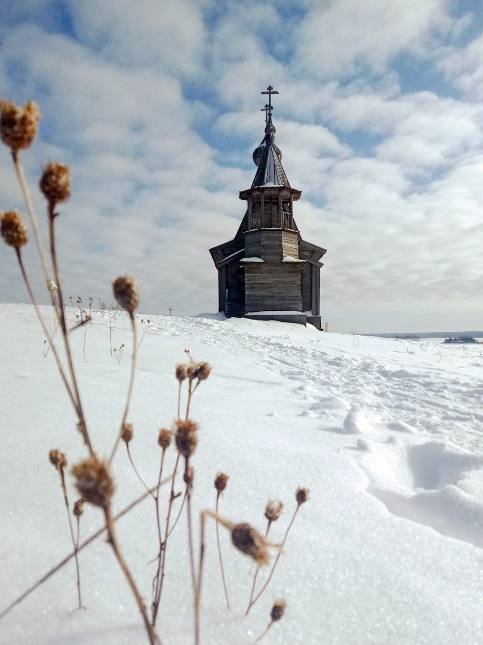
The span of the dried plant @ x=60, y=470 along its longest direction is 10.5 cm.
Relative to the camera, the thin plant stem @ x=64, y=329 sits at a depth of 24.5 cm.
